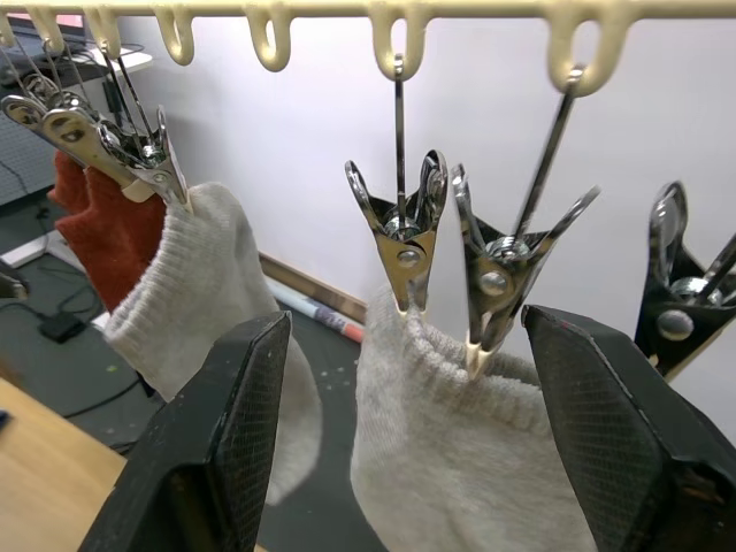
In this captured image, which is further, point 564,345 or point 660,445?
point 564,345

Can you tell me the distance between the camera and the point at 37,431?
0.34 meters

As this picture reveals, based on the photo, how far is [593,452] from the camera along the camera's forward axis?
7.3 cm

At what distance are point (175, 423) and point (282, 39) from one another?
0.380ft

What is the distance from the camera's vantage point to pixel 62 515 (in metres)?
0.29

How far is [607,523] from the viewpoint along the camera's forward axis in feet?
0.23

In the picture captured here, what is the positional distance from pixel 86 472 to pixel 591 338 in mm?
358

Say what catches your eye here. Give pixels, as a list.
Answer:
- grey sock (460,459)

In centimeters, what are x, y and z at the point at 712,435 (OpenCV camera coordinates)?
(4.9, 2.2, 6.2)

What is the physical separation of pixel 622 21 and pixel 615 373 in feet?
0.25

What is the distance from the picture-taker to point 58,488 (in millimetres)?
307

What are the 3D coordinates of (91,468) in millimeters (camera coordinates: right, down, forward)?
(-195, 136, 318)

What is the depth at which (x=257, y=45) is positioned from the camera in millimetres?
136

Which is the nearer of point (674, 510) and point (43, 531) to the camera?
point (674, 510)

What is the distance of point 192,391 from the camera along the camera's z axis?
2.77 inches

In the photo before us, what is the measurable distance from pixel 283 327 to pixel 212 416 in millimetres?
37

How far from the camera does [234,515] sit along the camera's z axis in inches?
2.57

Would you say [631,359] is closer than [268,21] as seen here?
Yes
